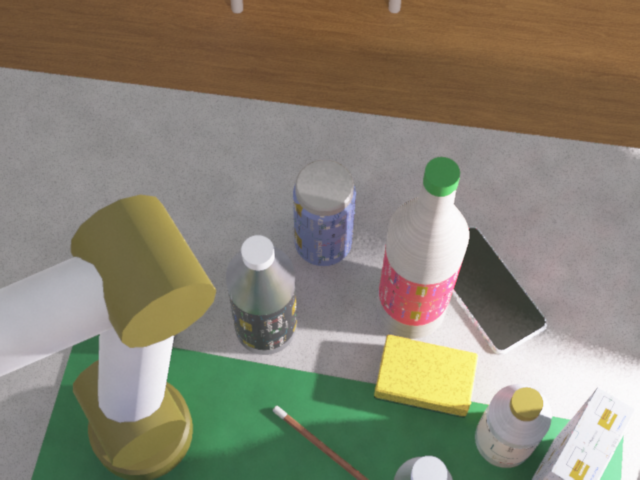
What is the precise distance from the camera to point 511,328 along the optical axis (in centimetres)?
111.5

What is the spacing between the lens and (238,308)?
3.307 ft

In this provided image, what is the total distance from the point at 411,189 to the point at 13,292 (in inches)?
22.25

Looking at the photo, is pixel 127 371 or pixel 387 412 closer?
pixel 127 371

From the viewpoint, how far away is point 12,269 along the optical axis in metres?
1.149

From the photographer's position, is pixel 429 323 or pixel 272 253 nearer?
pixel 272 253

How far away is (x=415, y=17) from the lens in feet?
8.079

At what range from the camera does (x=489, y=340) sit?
3.637 feet

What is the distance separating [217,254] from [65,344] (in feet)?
1.351

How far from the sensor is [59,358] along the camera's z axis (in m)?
1.104

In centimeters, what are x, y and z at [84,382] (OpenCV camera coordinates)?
(-22.2, 13.4, 96.2)

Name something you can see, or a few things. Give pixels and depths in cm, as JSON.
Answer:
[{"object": "phone", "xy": [495, 297], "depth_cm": 113.0}, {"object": "jar", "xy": [323, 212], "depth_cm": 103.6}]

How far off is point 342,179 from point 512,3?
158.9 centimetres

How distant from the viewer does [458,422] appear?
1.074 meters

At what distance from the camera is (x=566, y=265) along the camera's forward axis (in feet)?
3.797

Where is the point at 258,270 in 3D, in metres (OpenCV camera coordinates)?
(-0.058, 0.029, 0.958)

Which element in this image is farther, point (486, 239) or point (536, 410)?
point (486, 239)

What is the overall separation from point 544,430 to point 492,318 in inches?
6.92
